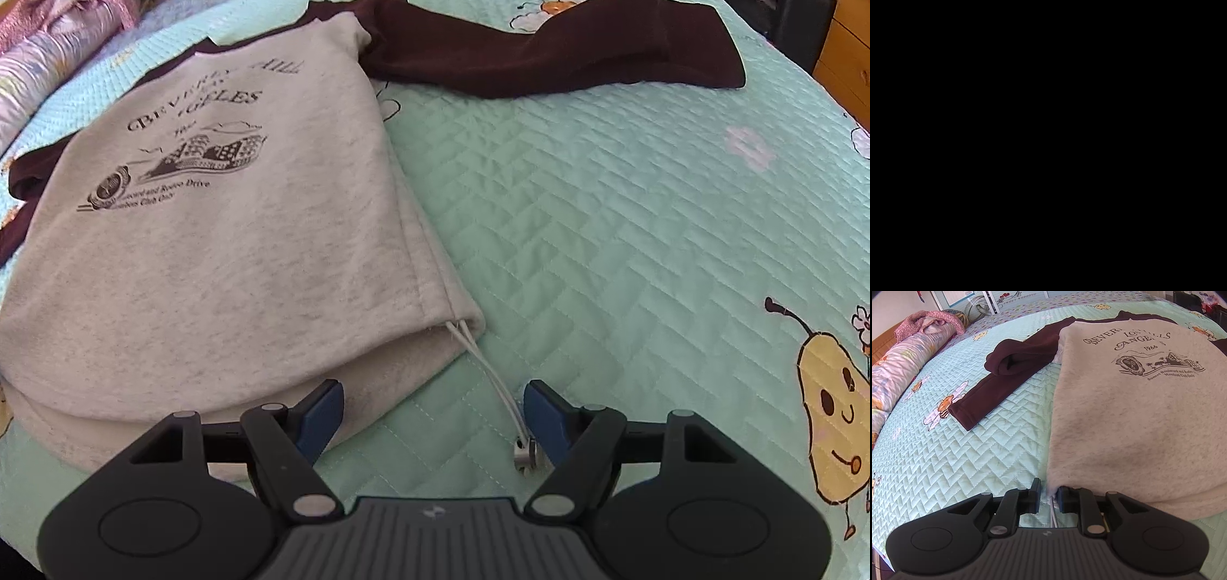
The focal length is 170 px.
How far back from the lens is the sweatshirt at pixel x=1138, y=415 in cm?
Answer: around 15.1 cm
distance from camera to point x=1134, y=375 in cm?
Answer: around 18.3 cm
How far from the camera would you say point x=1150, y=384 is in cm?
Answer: around 16.9 cm
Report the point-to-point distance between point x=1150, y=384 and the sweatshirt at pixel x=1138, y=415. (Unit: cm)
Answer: around 6.1 cm
